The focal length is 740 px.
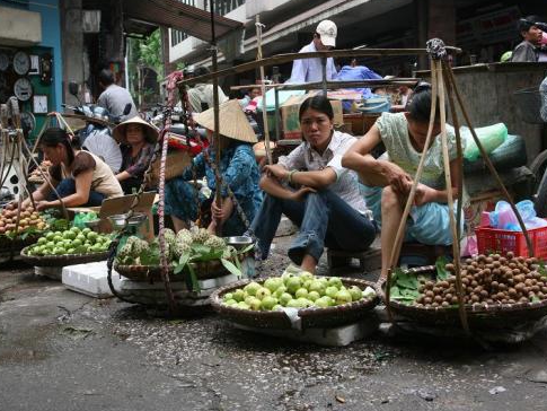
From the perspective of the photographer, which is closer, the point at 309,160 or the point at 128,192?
the point at 309,160

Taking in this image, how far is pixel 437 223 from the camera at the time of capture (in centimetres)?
431

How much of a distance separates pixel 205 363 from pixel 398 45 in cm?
1624

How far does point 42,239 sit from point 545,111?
3.79 meters

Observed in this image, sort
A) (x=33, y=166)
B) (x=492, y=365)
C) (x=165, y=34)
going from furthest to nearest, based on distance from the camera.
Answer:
1. (x=165, y=34)
2. (x=33, y=166)
3. (x=492, y=365)

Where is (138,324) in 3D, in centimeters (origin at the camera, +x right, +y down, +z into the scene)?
(-76, 67, 413)

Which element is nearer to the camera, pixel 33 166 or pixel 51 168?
pixel 51 168

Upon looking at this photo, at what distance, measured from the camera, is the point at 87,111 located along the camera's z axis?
9744mm

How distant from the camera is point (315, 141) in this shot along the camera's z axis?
15.5 feet

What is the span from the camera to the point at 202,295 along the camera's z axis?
413 cm

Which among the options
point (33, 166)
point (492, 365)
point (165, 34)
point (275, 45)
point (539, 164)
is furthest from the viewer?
point (165, 34)

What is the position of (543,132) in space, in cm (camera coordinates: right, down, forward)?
(237, -64, 663)

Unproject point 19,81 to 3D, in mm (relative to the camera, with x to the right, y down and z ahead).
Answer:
(-4950, -2410, 14389)

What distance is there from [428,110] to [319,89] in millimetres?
2916

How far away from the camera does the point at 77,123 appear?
10545mm

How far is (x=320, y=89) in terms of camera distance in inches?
259

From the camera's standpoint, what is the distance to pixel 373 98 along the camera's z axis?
6743mm

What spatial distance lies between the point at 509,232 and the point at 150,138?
390 centimetres

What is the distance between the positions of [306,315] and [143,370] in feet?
2.53

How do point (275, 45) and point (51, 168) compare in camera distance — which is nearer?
point (51, 168)

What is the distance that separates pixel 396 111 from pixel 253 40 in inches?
669

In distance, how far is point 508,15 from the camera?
1432 centimetres

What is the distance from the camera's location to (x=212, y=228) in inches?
196
